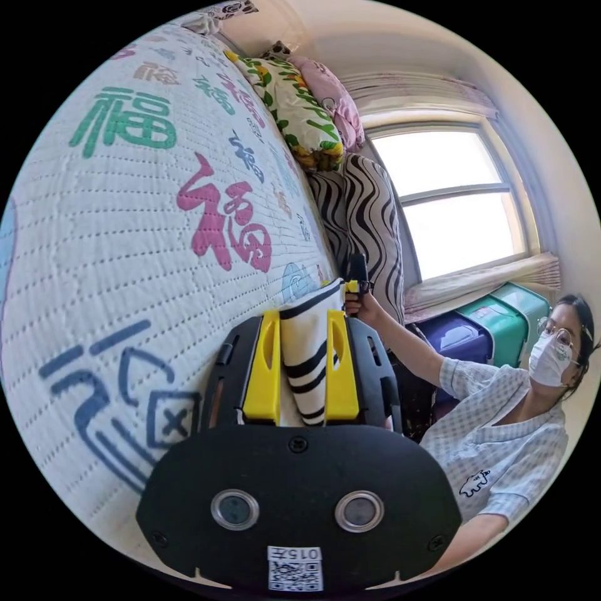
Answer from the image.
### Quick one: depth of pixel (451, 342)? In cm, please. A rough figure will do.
70 centimetres

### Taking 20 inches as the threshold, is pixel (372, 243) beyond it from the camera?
yes

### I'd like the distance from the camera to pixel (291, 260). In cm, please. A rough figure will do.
26 centimetres

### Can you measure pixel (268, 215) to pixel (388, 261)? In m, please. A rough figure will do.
0.62 metres

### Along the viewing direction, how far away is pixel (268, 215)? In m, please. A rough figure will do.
0.22 metres

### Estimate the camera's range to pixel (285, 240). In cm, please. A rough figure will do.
26 centimetres

